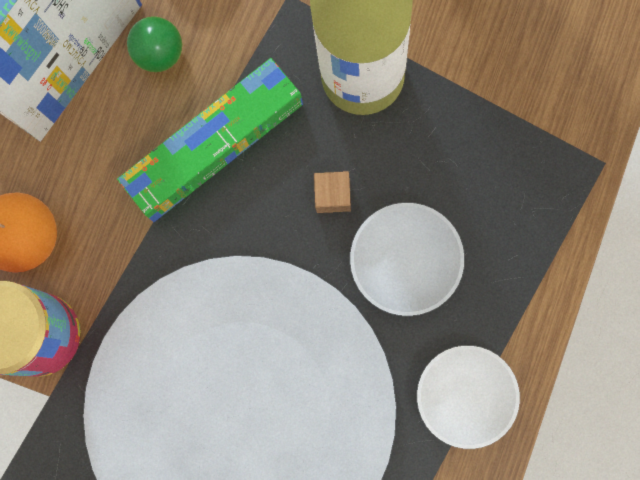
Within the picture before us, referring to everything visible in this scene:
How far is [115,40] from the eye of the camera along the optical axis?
0.977 m

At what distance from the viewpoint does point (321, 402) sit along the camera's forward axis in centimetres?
91.6

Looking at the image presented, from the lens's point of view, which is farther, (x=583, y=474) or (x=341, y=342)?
(x=583, y=474)

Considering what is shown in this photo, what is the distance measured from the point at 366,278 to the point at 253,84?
197mm

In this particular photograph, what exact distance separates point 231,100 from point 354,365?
0.836 feet

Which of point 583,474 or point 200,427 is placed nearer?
point 200,427

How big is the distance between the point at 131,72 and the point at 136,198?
0.133m

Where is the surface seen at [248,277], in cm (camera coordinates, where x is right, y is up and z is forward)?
(-6.3, -3.3, 92.4)

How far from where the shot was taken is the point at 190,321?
0.928 meters

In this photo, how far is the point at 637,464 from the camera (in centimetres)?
167.6

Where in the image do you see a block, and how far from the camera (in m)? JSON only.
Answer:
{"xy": [332, 192], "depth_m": 0.916}

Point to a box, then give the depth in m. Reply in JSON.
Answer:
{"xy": [211, 140], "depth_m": 0.920}

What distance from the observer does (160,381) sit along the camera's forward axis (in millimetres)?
925

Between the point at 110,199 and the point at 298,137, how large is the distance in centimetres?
18.0

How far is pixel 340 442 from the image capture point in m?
0.906

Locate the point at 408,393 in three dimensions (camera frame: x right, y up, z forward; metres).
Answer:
(0.077, -0.134, 0.918)

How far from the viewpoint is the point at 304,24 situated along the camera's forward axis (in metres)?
0.971

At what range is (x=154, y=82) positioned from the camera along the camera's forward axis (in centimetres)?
97.1
